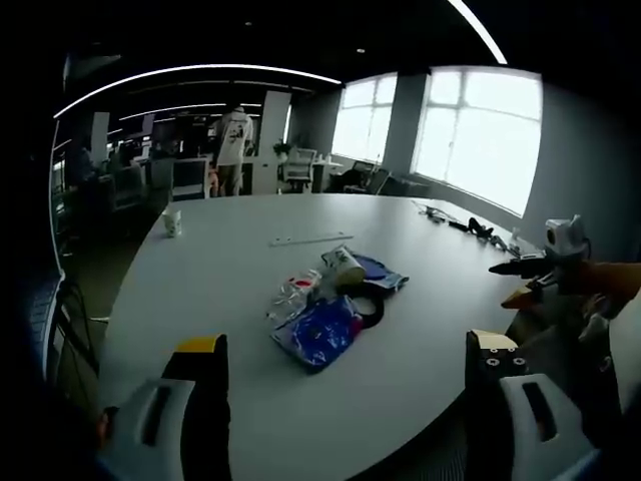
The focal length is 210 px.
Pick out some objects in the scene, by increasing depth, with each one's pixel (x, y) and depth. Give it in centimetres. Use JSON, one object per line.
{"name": "blue snack bag", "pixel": [323, 332], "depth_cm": 31.9}
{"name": "clear plastic wrapper", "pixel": [293, 296], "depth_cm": 35.6}
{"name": "paper cup", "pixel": [341, 265], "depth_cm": 44.4}
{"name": "black tape roll", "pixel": [365, 291], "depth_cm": 46.2}
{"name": "paper cup", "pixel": [171, 218], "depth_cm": 51.0}
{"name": "white plastic strip", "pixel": [281, 241], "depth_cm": 63.4}
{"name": "office chair", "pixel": [189, 178], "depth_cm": 171.3}
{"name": "office chair", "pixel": [296, 170], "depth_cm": 319.0}
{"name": "green potted plant", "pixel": [281, 149], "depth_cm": 327.8}

